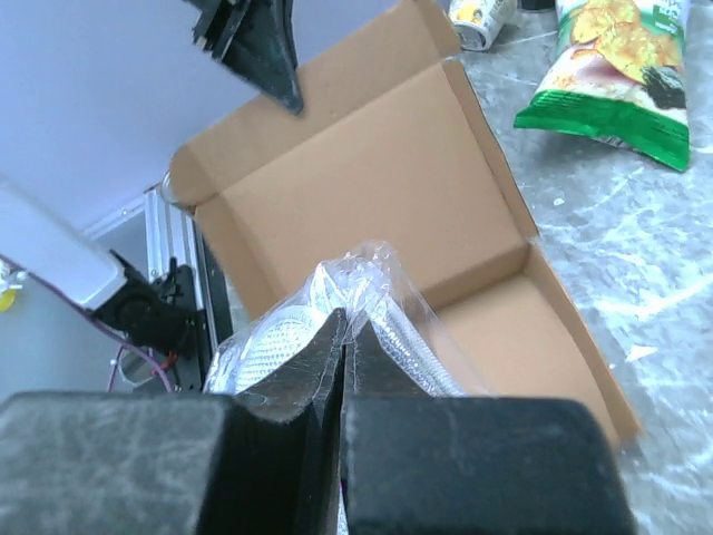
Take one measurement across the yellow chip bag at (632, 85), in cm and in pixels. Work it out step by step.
Actual size ≈ 13.6 cm
Endpoints: (540, 85), (683, 85)
Apparent size = 683 - 540 = 143 px
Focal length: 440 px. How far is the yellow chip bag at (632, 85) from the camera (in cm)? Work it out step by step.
Depth = focal length · actual size / apparent size = 440 · 13.6 / 143 = 41.8 cm
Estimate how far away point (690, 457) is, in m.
0.358
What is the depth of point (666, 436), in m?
0.369
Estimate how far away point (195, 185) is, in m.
0.406
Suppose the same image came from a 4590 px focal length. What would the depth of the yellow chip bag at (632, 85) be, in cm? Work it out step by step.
Depth = focal length · actual size / apparent size = 4590 · 13.6 / 143 = 436.5 cm
